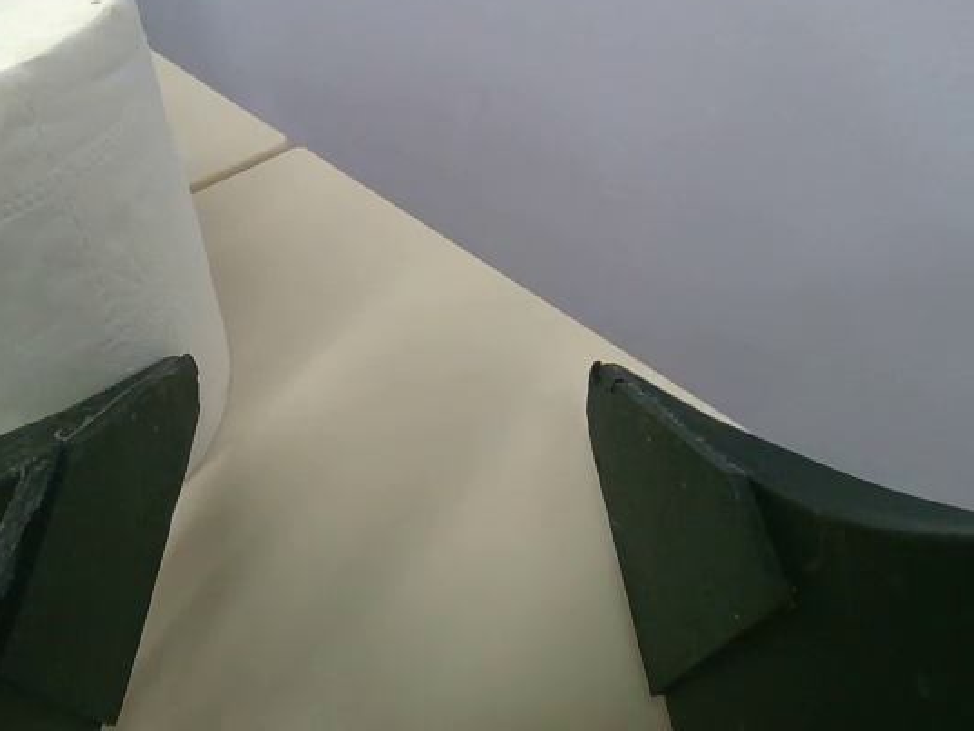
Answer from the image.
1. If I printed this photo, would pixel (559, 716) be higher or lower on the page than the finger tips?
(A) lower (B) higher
(A)
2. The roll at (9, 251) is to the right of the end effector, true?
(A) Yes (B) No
(B)
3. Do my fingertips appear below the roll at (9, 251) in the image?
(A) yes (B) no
(A)
